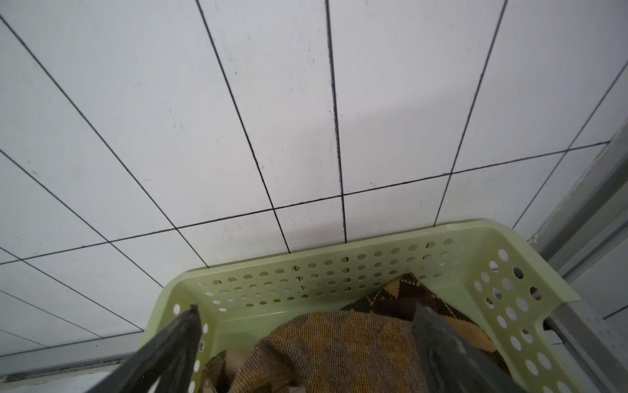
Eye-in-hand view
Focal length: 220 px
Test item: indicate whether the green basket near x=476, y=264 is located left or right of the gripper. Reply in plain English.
It's right for the green basket.
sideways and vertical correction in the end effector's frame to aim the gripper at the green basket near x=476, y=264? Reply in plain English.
You'd move 6.3 inches to the right and 2.2 inches down.
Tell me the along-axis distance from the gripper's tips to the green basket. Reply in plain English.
3.8 inches more.
